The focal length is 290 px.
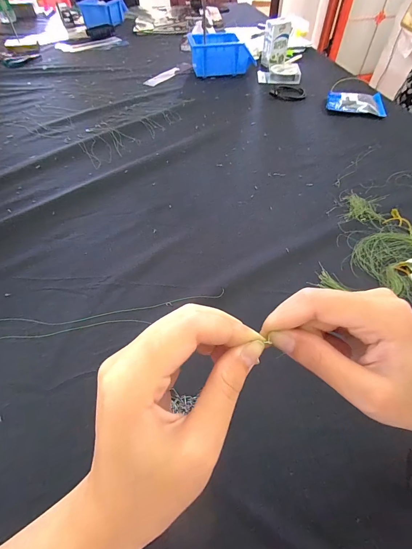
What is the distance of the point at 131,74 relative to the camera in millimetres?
870

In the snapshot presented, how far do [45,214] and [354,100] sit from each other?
28.26 inches

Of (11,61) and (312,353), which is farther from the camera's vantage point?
(11,61)

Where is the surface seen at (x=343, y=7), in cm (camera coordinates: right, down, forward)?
(90.4, -176.1, 189.4)

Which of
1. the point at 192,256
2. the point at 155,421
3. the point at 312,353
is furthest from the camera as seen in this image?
the point at 192,256

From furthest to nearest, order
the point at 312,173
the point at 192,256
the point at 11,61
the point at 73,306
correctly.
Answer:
1. the point at 11,61
2. the point at 312,173
3. the point at 192,256
4. the point at 73,306

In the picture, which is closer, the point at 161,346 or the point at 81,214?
the point at 161,346

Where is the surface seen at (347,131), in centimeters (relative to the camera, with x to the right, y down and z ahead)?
(31.5, -31.8, 63.8)

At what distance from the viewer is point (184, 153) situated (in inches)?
22.93

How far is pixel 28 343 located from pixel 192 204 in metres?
0.309

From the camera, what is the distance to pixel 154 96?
2.490ft

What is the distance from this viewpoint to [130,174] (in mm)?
524

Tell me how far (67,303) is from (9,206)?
0.816 feet

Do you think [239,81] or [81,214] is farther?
[239,81]

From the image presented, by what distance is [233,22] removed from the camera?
1.158 metres

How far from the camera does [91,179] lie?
52.5 cm

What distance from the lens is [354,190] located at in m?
0.494

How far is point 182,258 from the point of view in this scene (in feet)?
1.374

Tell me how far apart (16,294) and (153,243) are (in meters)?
0.195

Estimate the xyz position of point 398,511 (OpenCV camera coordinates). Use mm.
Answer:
(265, 326, 396)

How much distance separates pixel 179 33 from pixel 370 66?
1.776m

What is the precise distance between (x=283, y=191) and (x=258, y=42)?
75.6cm

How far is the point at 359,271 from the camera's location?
1.318 feet
